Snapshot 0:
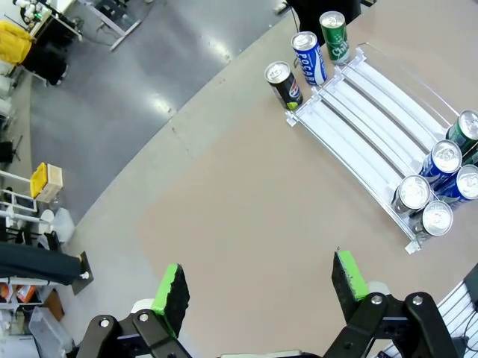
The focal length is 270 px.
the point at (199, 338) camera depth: 552mm
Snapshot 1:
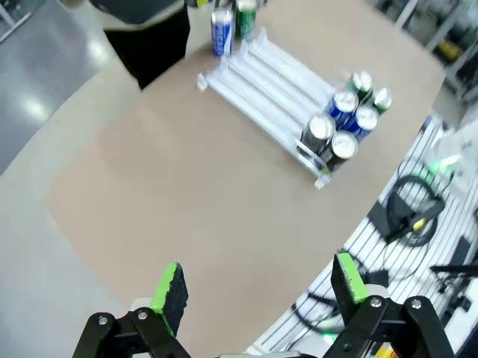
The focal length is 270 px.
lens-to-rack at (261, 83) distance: 632mm
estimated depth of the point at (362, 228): 704mm
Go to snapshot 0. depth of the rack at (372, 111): 505mm
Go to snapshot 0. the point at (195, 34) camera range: 2103mm
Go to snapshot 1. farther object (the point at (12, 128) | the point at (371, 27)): the point at (12, 128)
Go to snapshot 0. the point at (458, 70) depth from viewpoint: 436mm
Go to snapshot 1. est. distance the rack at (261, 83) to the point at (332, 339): 677mm
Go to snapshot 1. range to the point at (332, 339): 588mm
